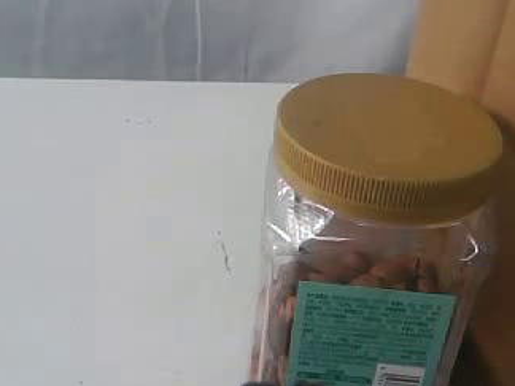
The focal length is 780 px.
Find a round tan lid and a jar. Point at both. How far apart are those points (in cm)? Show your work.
Round tan lid: pixel (385, 148), depth ≈ 26.8 cm
Jar: pixel (377, 234), depth ≈ 27.3 cm
Gap across the image ≈ 3.0 cm
Depth gap = 27.3 − 26.8 = 0.5 cm
Distance = √(gap across the image² + depth gap²) = √(3.0² + 0.5²) = 3.0 cm
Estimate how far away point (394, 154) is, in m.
0.266
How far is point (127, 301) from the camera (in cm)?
44.8
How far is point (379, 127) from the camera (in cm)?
28.2
